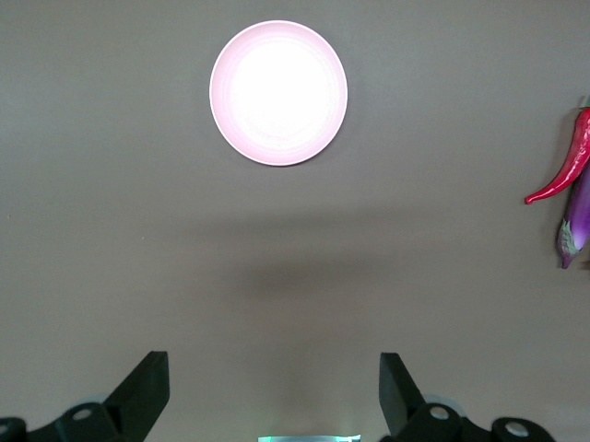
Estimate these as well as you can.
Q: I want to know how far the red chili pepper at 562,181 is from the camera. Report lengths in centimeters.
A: around 53.3 cm
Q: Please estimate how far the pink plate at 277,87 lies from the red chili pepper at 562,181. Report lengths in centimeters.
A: around 44.9 cm
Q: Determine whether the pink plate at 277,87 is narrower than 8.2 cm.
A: no
